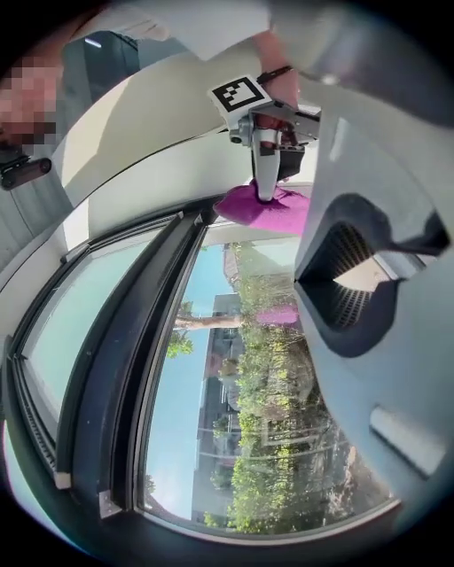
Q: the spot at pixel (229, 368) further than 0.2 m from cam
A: Yes
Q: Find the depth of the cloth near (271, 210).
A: 0.180 m
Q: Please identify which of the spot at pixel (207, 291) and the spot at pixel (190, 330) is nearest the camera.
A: The spot at pixel (190, 330)
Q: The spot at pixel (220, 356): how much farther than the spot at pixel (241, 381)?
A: 0.036 m
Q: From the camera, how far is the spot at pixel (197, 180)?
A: 0.500 m
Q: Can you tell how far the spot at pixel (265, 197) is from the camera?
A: 0.171 m
